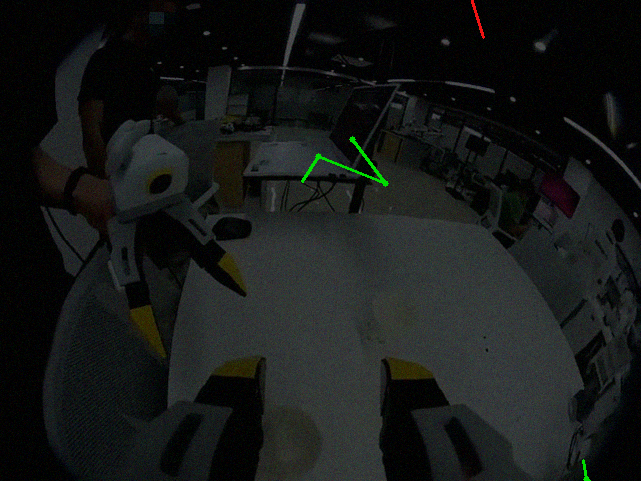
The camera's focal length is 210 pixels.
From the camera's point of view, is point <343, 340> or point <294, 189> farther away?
point <294, 189>
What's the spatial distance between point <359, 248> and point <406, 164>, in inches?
177.3 in
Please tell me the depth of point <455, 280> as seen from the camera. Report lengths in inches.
19.1 in
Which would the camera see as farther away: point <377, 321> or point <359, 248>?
point <359, 248>
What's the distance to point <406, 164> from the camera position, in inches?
161.6 in
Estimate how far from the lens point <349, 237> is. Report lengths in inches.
21.2 in
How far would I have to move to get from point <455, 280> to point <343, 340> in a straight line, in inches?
14.6 in
